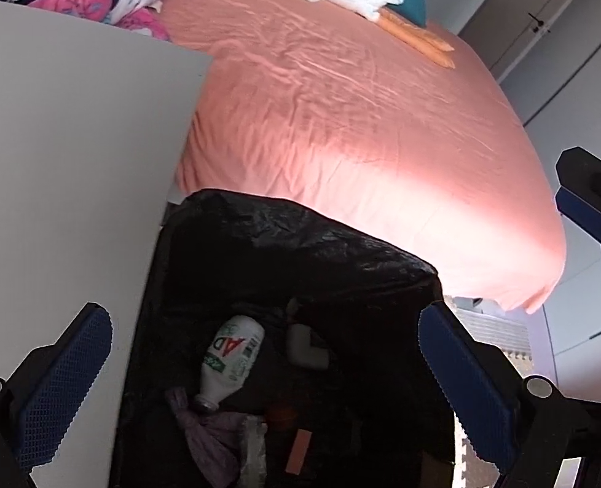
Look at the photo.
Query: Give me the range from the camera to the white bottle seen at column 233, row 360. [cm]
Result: 47.2
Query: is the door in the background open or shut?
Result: It looks shut.
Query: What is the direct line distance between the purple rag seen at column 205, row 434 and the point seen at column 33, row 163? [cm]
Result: 36.9
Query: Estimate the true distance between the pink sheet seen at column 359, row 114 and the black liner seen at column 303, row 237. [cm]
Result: 63.8
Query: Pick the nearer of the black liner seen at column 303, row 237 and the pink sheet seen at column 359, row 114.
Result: black liner
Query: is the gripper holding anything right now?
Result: No, there's nothing between the fingers.
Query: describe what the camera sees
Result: A gripper is over a black-lined bin holding a white bottle, a bunched cloth and other small items, with a bed under a salmon-colored cover behind it and a pale flat surface on the left.
